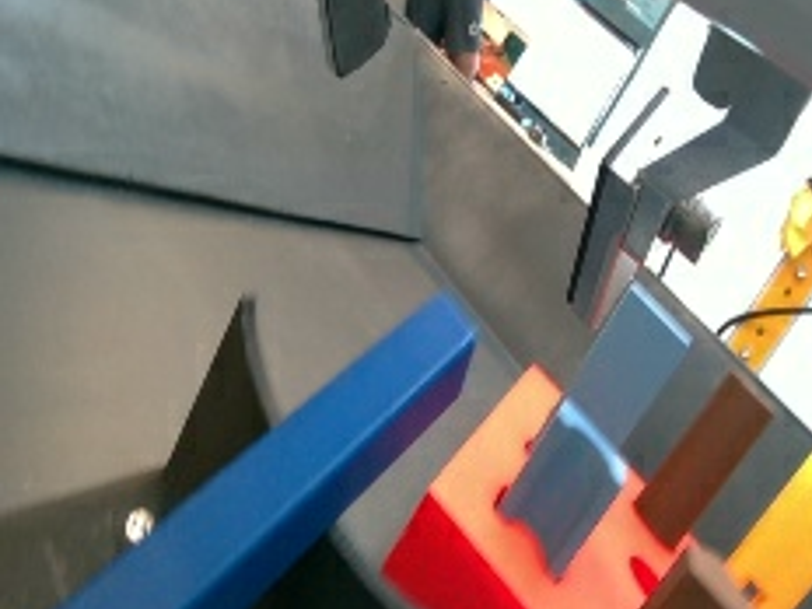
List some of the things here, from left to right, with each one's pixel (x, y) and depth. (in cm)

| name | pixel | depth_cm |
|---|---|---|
| blue-gray block | [572, 474] | 26.7 |
| blue-gray block | [638, 348] | 31.2 |
| brown block | [687, 481] | 36.5 |

